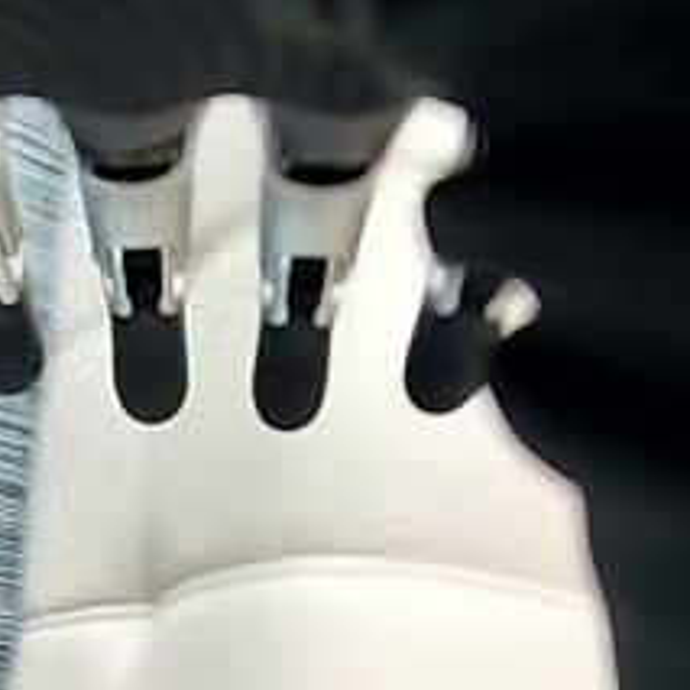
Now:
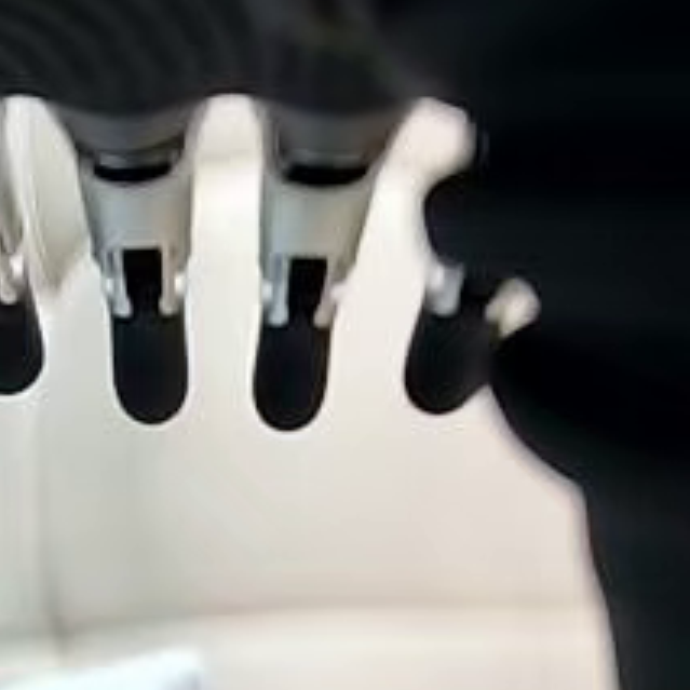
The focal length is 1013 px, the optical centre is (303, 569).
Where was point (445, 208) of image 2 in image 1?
on the gripper
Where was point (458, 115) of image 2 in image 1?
on the gripper
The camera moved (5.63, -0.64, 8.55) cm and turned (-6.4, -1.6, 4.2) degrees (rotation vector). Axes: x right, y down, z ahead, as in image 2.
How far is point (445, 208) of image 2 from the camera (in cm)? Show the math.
Same point in image 1: it moves with the camera, so can't triangulate
Depth ≈ 6.6 cm
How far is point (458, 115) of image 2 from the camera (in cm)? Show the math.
Same point in image 1: it moves with the camera, so can't triangulate
Depth ≈ 6.2 cm
